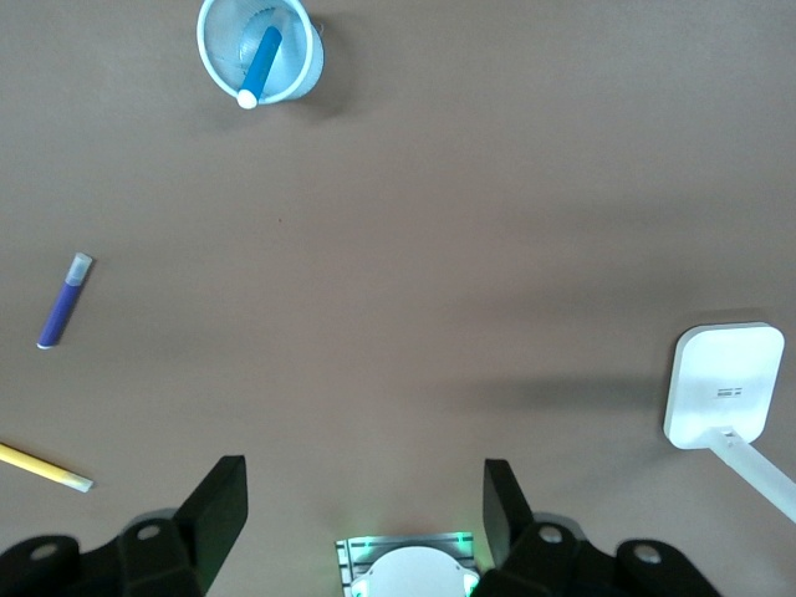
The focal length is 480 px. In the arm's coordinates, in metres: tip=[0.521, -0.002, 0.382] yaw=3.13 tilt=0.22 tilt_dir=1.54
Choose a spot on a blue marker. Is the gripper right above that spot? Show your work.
Blue marker: pixel (260, 66)
Spot straight below the gripper: (388, 238)
Error right in the image ≈ -0.103 m
Error up in the image ≈ 0.163 m
Image right, in the arm's axes = (cos(yaw), sin(yaw)) = (cos(3.13), sin(3.13)) = (-1.000, 0.012)
Image up, in the arm's axes = (-sin(yaw), cos(yaw)) = (-0.012, -1.000)
Move = error right * image right + error up * image up = -0.103 * (-1.000, 0.012) + 0.163 * (-0.012, -1.000) = (0.101, -0.164) m
Goal = tip + move = (0.521, -0.002) + (0.101, -0.164) = (0.622, -0.166) m
Length of the move = sqrt(0.101^2 + (-0.164)^2) = 0.193 m
Lined up (within 0.02 m)? 0.193 >= 0.02, so no
